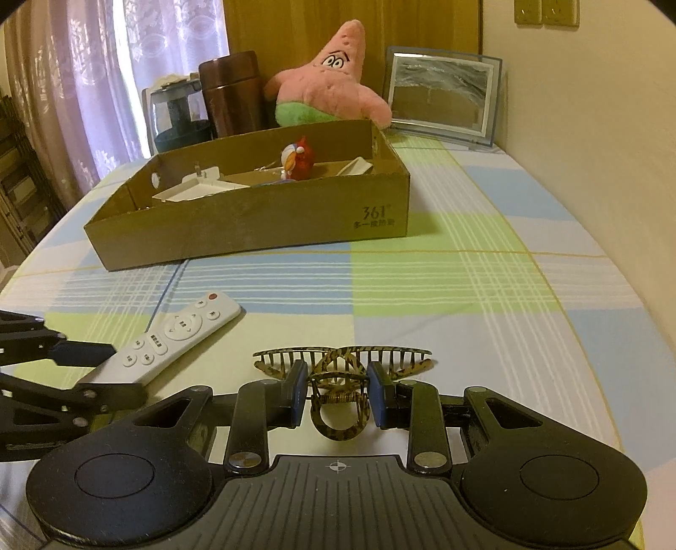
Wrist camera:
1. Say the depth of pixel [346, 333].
21.5 centimetres.
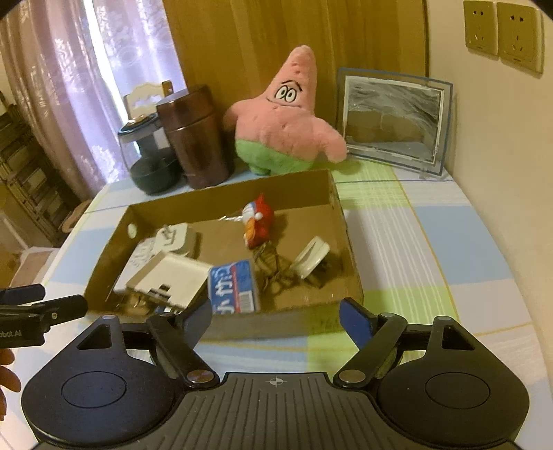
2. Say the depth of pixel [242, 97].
46.0 centimetres.
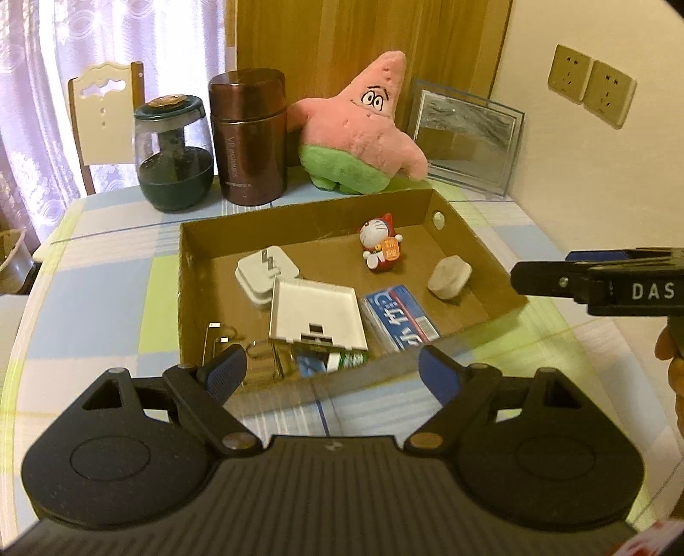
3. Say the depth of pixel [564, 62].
33.9 centimetres.
